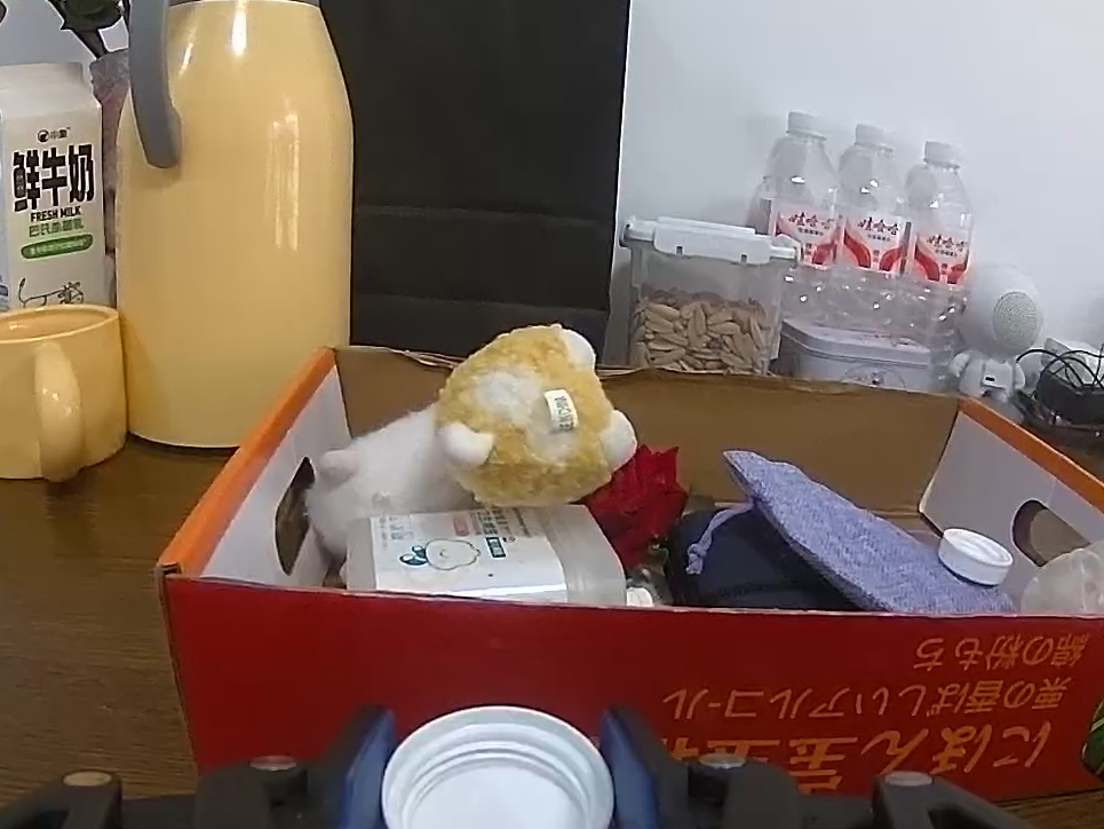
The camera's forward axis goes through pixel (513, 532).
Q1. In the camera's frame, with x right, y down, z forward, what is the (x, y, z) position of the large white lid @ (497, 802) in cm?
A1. -0.1, 4.5, 12.9

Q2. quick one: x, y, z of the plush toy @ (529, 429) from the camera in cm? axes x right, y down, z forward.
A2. 0.8, -2.5, 24.5

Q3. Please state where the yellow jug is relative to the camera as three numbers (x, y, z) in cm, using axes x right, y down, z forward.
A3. -13.6, -19.7, 39.2

